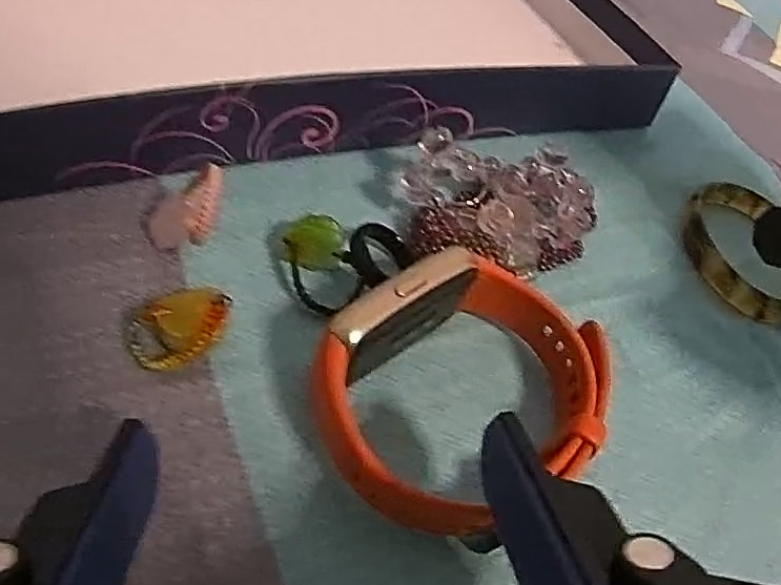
Query: If this photo were rotated 90 degrees counterclockwise, would the yellow-orange glassy charm end up below or above the orange-strapped smartwatch?
Result: below
Query: If the arm picks up objects in order from the left of the image to the right, which does it grab first, the orange-strapped smartwatch or the yellow-orange glassy charm?
Result: the yellow-orange glassy charm
Query: Relative to the teal-and-grey patterned cloth seen at column 733, row 426, is steering to the left a move toward or away from it?
Result: away from
